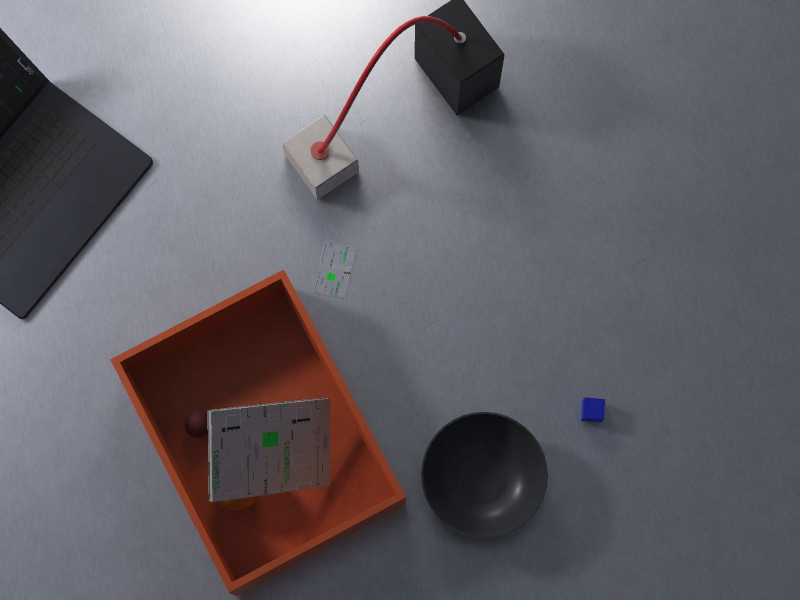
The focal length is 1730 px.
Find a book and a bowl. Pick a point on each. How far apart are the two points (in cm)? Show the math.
Book: pixel (268, 448), depth ≈ 265.1 cm
Bowl: pixel (484, 475), depth ≈ 273.2 cm
Difference across the image ≈ 33.8 cm
Depth difference = 273.2 - 265.1 = 8.1 cm
Total distance = sqrt(difference across the image^2 + depth difference^2) = sqrt(33.8^2 + 8.1^2) = 34.8 cm
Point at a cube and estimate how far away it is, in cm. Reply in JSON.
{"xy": [593, 409], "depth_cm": 272.5}
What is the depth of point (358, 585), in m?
2.700
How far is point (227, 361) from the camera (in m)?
2.772
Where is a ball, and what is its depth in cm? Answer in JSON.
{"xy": [197, 424], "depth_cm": 270.8}
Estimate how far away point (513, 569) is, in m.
2.705
